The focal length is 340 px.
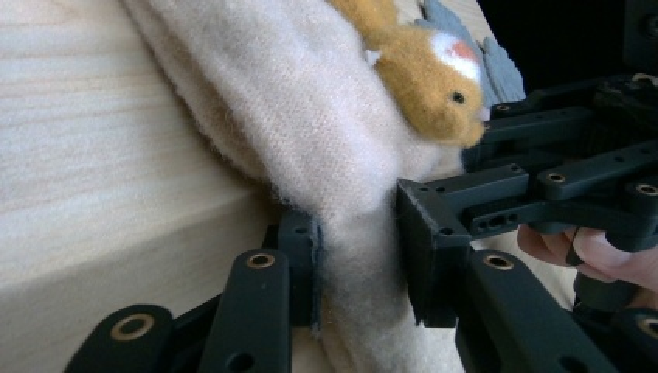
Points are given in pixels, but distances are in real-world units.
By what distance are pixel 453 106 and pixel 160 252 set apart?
9.5 cm

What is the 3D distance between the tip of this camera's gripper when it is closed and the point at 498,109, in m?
0.091

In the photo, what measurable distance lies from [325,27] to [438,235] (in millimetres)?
62

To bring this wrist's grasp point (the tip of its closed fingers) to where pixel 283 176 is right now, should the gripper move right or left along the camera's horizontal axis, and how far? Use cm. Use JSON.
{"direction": "left", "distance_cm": 2.1}

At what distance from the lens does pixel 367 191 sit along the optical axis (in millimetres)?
87

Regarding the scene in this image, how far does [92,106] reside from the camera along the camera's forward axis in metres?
0.083

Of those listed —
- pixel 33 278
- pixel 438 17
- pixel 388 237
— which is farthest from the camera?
pixel 438 17

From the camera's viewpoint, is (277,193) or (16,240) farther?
(277,193)

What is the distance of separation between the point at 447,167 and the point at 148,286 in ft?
0.307

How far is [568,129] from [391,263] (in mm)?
108

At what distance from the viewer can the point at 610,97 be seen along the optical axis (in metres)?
0.140

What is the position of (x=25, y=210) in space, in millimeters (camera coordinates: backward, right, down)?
(-68, -62, 5)

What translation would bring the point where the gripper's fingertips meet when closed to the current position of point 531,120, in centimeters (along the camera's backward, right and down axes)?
(-2.2, 7.2, -3.4)

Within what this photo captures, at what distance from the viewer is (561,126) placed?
5.41 inches

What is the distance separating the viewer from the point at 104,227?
0.252ft

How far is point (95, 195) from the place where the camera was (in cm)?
7.8

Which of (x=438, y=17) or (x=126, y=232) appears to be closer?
(x=126, y=232)

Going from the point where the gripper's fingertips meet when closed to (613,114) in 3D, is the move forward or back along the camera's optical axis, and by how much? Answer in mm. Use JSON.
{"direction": "forward", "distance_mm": 22}

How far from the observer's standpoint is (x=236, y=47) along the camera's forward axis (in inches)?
3.28

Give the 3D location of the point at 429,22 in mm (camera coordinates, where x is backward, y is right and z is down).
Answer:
(-260, 77, -127)

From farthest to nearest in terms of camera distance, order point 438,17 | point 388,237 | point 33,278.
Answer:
point 438,17 → point 388,237 → point 33,278

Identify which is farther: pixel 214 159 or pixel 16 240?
pixel 214 159

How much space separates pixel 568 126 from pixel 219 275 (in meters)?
0.147

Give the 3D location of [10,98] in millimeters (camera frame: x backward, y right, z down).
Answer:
(-73, -70, -19)

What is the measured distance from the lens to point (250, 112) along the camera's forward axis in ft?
0.266

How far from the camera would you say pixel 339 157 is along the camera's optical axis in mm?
83

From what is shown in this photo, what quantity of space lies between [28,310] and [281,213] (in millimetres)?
57
